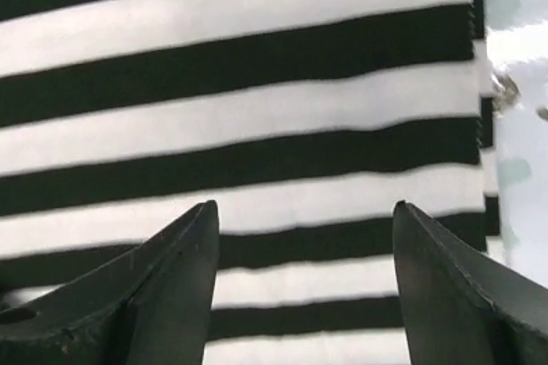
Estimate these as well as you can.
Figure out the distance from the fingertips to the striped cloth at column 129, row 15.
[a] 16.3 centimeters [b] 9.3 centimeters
[b]
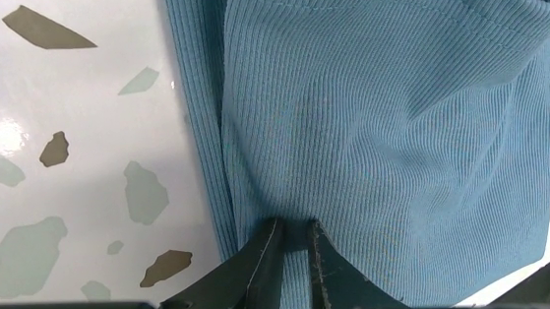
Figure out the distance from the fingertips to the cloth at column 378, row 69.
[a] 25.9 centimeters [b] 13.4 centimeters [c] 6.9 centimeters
[c]
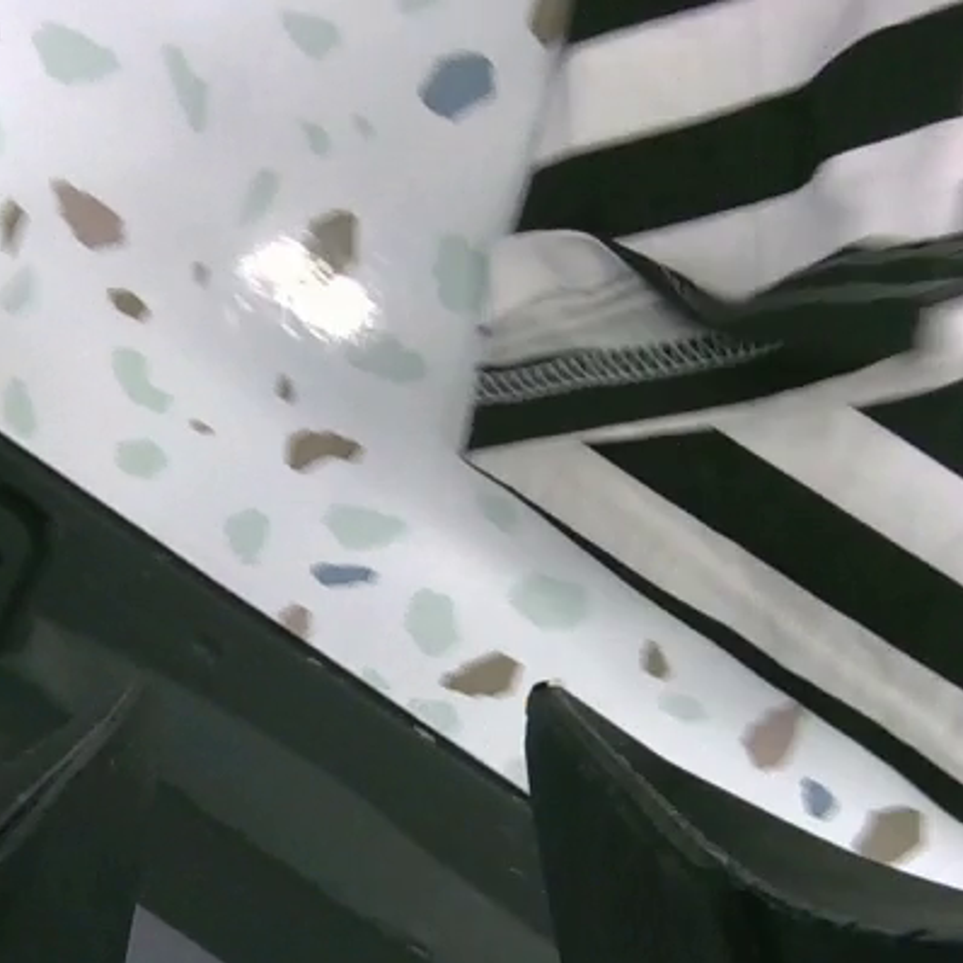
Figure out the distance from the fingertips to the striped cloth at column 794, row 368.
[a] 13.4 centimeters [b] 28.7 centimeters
[a]
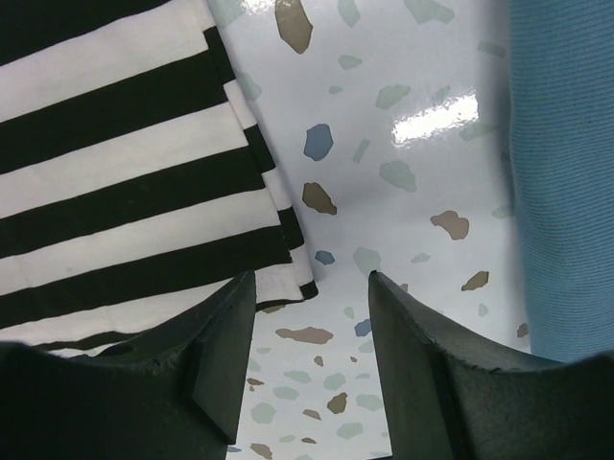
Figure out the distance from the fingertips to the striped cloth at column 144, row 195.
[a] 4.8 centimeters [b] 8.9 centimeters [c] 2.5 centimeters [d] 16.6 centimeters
[b]
